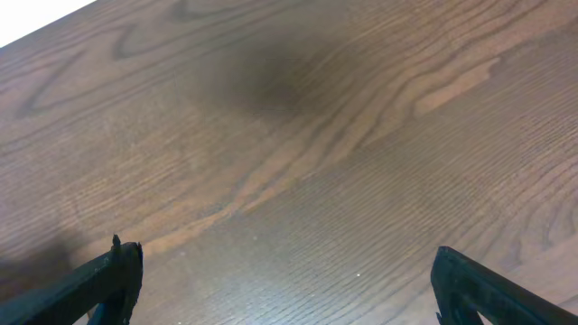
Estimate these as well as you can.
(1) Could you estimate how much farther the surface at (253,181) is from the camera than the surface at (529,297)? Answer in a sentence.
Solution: Along the depth axis, the surface at (253,181) lies beyond the surface at (529,297) by 0.265 m.
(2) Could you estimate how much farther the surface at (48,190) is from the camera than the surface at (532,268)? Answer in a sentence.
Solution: Along the depth axis, the surface at (48,190) lies beyond the surface at (532,268) by 0.052 m.
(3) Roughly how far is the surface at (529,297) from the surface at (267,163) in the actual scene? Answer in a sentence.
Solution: The estimated distance from the surface at (267,163) to the surface at (529,297) is 0.279 m.
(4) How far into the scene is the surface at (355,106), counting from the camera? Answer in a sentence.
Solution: The distance from the camera to the surface at (355,106) is 0.337 m.
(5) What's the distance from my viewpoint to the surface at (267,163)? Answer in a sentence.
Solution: Measured from the camera, the surface at (267,163) is 0.330 m away.
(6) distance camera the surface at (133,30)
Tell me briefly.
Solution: The surface at (133,30) is at a depth of 0.379 m.
